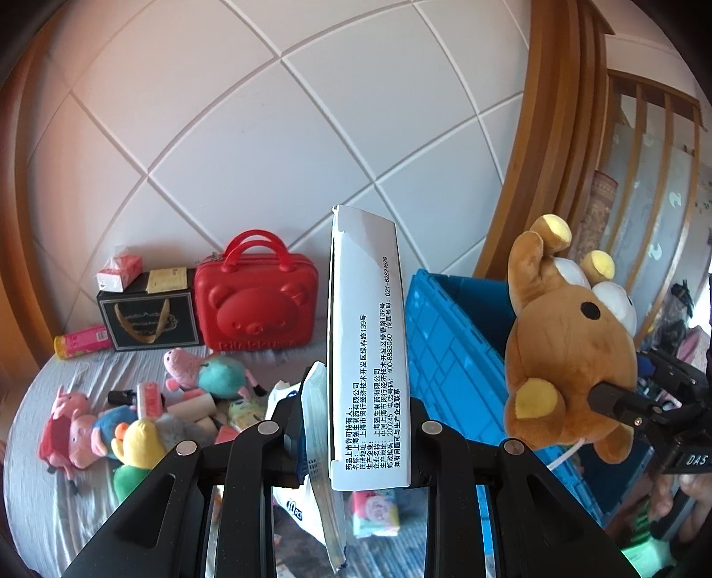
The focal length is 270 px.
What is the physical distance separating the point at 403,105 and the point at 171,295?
2.501ft

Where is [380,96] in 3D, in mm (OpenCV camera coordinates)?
(74, -534, 556)

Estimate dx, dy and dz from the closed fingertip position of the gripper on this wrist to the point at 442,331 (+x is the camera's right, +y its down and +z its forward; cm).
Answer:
(15.8, 1.3, 32.7)

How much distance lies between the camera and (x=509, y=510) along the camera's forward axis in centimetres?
4.7

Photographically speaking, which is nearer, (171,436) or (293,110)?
(171,436)

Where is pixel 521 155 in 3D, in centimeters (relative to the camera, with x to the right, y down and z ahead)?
(53.7, -46.9, 65.3)

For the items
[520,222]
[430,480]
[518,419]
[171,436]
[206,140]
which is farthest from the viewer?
[520,222]

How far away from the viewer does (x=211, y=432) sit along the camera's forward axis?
0.412 m

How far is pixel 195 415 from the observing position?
1.444ft

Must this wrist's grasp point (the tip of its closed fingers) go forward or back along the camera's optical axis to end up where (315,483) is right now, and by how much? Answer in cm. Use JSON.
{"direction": "back", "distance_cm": 4.2}

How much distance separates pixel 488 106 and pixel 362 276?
93.5 cm

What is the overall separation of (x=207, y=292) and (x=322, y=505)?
1.844 feet

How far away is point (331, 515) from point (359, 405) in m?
0.054

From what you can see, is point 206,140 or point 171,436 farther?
point 206,140

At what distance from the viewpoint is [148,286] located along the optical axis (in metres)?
0.517

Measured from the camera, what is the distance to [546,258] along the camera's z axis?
0.180 m

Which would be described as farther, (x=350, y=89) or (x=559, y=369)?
(x=350, y=89)

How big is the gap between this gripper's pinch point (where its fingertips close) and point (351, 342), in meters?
0.052

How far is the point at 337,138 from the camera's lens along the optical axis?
0.598 metres

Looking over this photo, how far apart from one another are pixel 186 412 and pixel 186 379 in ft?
0.233

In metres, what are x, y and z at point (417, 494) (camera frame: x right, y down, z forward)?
(0.129, 0.375, 0.435)

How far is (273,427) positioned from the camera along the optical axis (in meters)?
0.082

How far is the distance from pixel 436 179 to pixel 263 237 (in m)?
0.527

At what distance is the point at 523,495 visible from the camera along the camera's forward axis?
0.047m

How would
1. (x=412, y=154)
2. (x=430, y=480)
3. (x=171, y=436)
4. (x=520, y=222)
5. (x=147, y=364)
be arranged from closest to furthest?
(x=430, y=480) → (x=171, y=436) → (x=147, y=364) → (x=412, y=154) → (x=520, y=222)

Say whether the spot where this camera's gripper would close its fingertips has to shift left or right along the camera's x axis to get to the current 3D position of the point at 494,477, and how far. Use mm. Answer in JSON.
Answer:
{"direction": "right", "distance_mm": 44}

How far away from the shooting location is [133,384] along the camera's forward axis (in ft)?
1.618
